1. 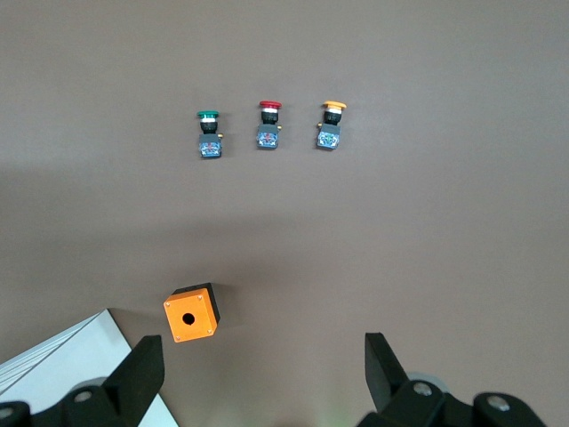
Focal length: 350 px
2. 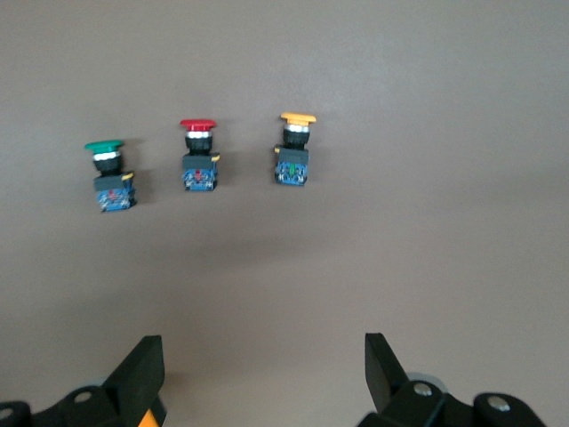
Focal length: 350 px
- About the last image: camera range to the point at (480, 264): 448 mm
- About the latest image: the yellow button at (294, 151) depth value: 382 mm
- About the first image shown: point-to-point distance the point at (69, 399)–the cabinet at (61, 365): 512 mm
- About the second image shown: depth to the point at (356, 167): 414 mm
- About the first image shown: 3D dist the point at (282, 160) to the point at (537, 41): 481 mm
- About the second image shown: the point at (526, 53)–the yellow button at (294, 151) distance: 284 mm
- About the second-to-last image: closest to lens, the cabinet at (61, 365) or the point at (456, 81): the cabinet at (61, 365)
